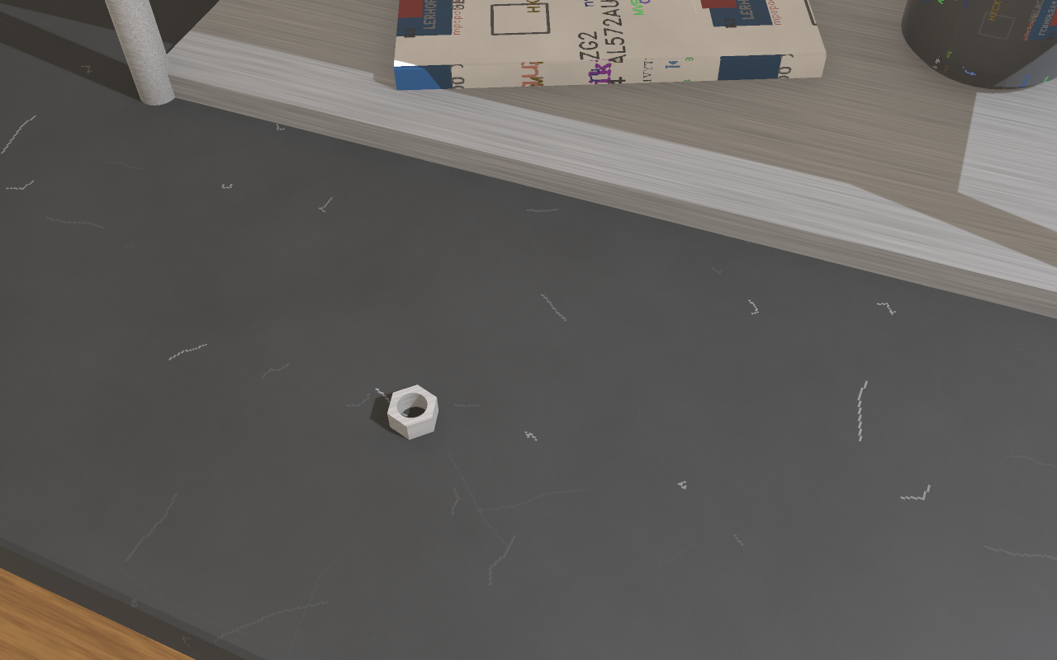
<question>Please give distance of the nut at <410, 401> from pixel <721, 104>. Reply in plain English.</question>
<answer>The distance is about 20.1 centimetres.</answer>
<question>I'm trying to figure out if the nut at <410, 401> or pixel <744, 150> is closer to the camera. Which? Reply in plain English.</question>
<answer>The nut at <410, 401> is closer.</answer>
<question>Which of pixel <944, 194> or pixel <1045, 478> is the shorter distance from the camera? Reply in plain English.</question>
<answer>Should be pixel <1045, 478>.</answer>
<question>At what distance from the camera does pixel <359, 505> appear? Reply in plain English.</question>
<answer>Around 36.8 centimetres.</answer>
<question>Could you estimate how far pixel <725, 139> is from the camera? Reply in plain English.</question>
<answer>Somewhere near 46.5 centimetres.</answer>
